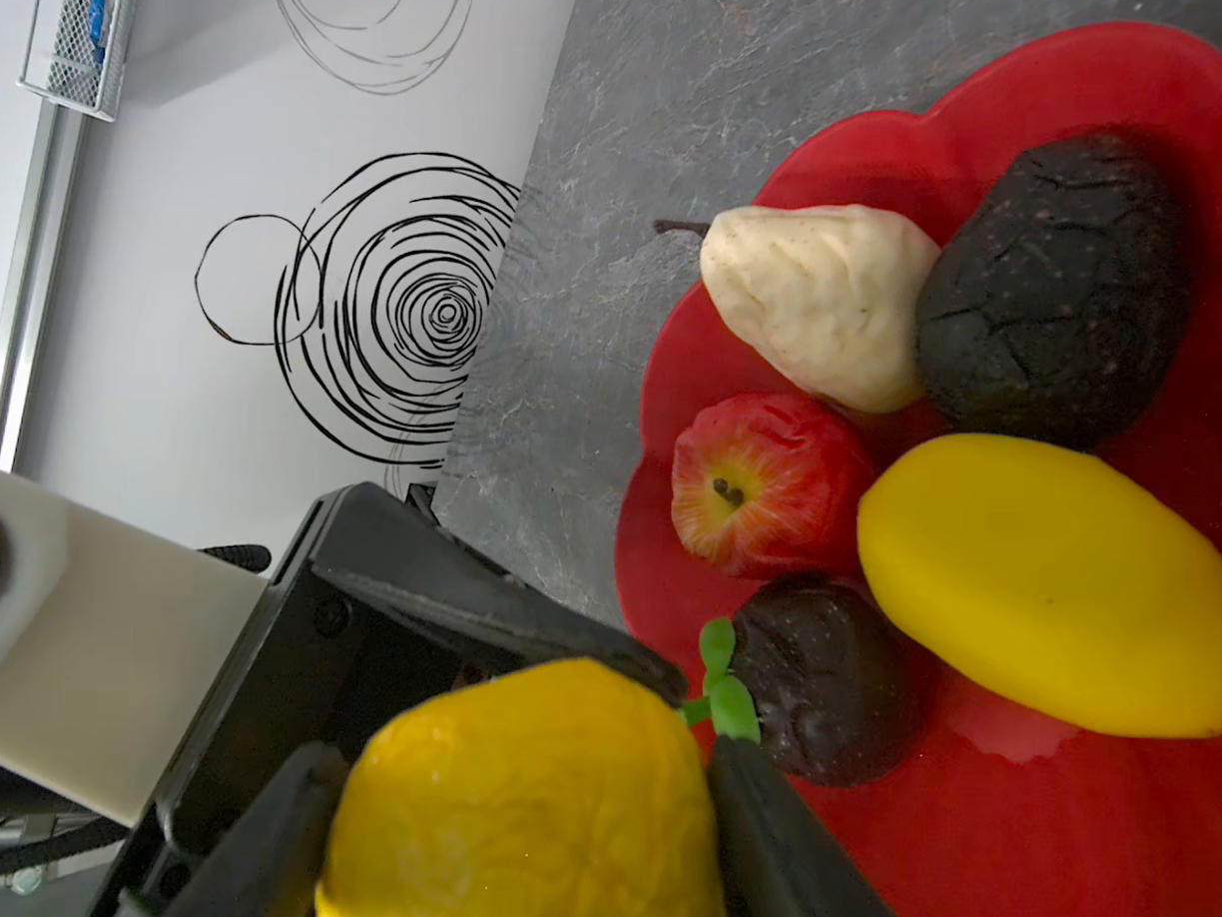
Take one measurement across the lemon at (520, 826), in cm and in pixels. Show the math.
Real size: about 4.3 cm
Edges: (332, 826), (715, 826)
Apparent size = 715 - 332 = 383 px
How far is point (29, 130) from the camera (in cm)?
55.9
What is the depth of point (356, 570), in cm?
12.8
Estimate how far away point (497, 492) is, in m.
0.559
